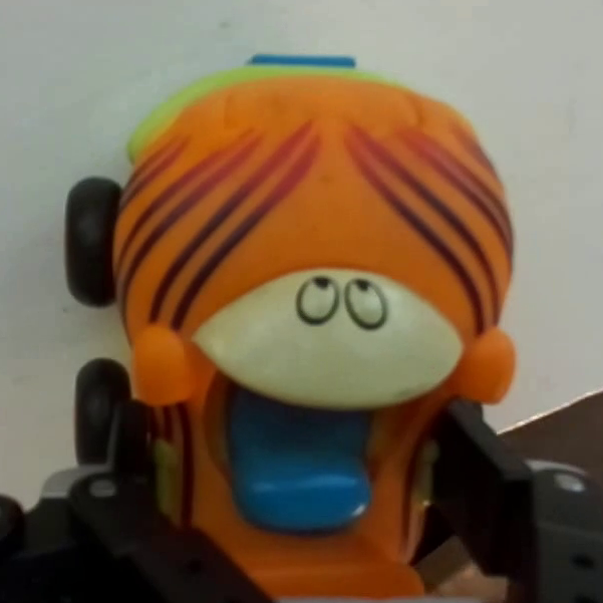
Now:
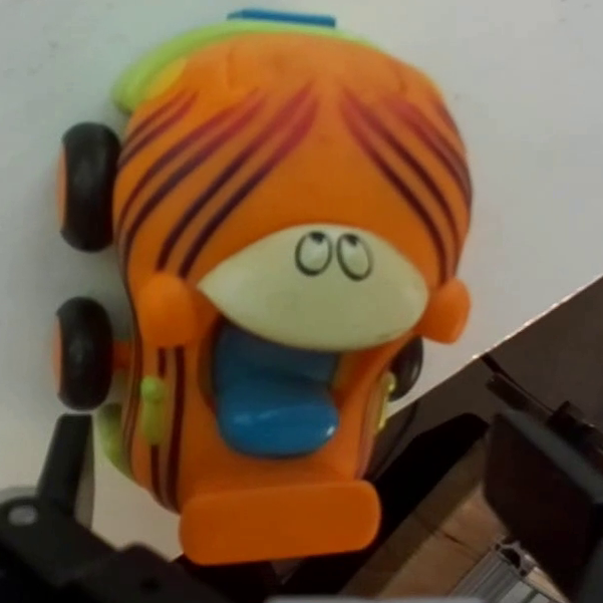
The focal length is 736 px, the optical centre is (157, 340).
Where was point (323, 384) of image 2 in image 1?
moved
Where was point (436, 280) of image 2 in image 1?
moved
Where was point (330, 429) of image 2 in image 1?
moved
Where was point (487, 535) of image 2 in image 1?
out of view
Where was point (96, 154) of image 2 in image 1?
moved
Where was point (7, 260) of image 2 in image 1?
hidden
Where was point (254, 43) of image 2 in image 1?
moved
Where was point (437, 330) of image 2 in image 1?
moved
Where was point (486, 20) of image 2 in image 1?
out of view
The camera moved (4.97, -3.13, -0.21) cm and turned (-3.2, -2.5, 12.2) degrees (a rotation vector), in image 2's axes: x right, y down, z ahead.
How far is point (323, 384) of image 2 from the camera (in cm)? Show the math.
Same point in image 1: it moved, so can't triangulate
Depth by eye ≈ 15.7 cm
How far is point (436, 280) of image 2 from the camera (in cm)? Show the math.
Same point in image 1: it moved, so can't triangulate
Depth by eye ≈ 15.3 cm
